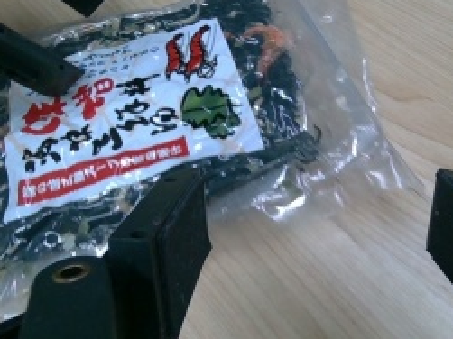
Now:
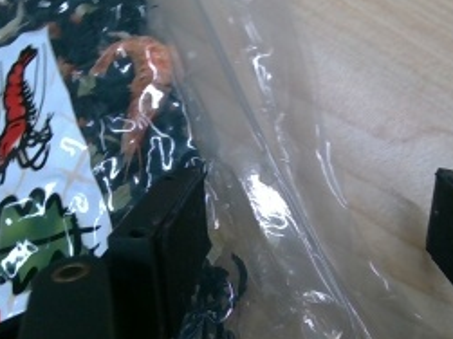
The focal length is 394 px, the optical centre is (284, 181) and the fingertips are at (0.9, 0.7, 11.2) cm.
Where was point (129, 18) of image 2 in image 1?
[262, 17]
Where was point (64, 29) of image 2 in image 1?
[223, 20]
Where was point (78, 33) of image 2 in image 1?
[232, 22]
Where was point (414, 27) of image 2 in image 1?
[415, 51]
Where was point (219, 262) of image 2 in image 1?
[307, 128]
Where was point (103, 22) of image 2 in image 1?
[247, 18]
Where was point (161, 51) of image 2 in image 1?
[280, 32]
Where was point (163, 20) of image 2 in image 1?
[282, 19]
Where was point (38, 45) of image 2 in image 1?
[211, 25]
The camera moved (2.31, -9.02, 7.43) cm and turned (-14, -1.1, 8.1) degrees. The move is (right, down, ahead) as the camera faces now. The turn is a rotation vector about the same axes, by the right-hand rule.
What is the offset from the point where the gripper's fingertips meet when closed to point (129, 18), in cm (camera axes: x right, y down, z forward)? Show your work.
Match in image 1: (262, 17)
Lens distortion: small
With the camera's turn undone = (262, 17) rotated by (14, 1.1, -8.1) degrees = (233, -106)
Parallax in y = -106 - 18 = -124 px
Pixels from centre = -106 - 181 = -287 px
Depth = (focal length * move down - pixels from centre * move ahead) / parallax = (394 * (-9.02) - (-287) * 7.43) / (-124) = (-3553.88 - (-2132.41)) / (-124) = -1421.47 / (-124) = 11.5 cm
Right of the camera = (x - centre x) * depth / focal length = (129 - 284) * 11.5 / 394 = -4.5 cm
Down from the camera = (y - centre y) * depth / focal length = (18 - 181) * 11.5 / 394 = -4.8 cm
From the fingertips = (right, down, depth) - fingertips = (-4.5, -4.8, 11.5) - (0.9, 0.7, 11.2) = (-5.4, -5.5, 0.3) cm
Would the fingertips close on that exact spot? no
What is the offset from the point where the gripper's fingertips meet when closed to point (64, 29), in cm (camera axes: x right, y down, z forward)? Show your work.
Match in image 1: (223, 20)
Lens distortion: small
With the camera's turn undone = (223, 20) rotated by (14, 1.1, -8.1) degrees = (190, -94)
Parallax in x = 190 - 64 = 126 px
Pixels from centre = 190 - 284 = -94 px
Depth = (focal length * move right - pixels from centre * move ahead) / parallax = (394 * 2.31 - (-94) * 7.43) / 126 = (910.14 - (-698.42)) / 126 = 1608.56 / 126 = 12.8 cm
Right of the camera = (x - centre x) * depth / focal length = (64 - 284) * 12.8 / 394 = -7.1 cm
Down from the camera = (y - centre y) * depth / focal length = (29 - 181) * 12.8 / 394 = -4.9 cm
From the fingertips = (right, down, depth) - fingertips = (-7.1, -4.9, 12.8) - (0.9, 0.7, 11.2) = (-8.0, -5.6, 1.6) cm
Would the fingertips close on that exact spot? no
